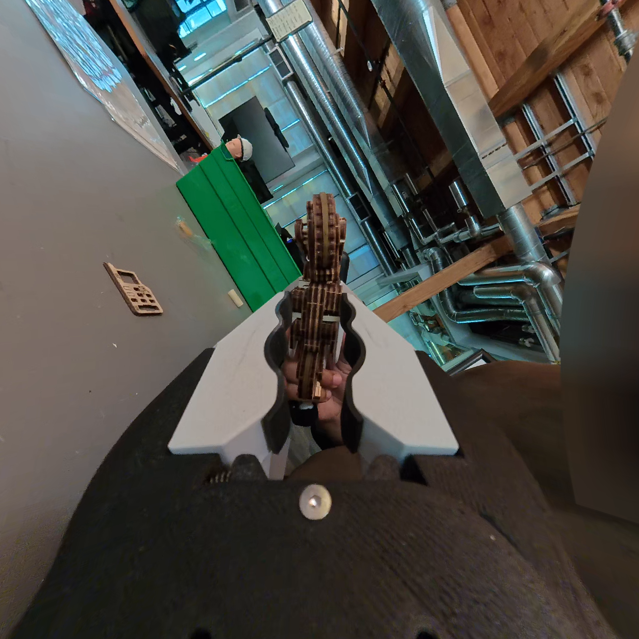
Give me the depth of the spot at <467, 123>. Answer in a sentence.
I'd estimate 229 centimeters.
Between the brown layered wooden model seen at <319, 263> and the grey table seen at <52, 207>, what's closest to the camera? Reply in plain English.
The brown layered wooden model, by the look of it.
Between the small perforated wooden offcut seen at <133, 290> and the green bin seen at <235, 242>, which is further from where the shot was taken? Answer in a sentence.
The green bin is deeper.
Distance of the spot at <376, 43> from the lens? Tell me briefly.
Somewhere near 361 centimeters.
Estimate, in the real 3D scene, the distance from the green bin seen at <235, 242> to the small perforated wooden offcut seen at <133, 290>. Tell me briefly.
Roughly 28 centimeters.
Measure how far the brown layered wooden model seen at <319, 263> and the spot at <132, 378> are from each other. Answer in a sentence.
They're about 12 centimeters apart.
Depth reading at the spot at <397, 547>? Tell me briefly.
Maybe 4 centimeters.
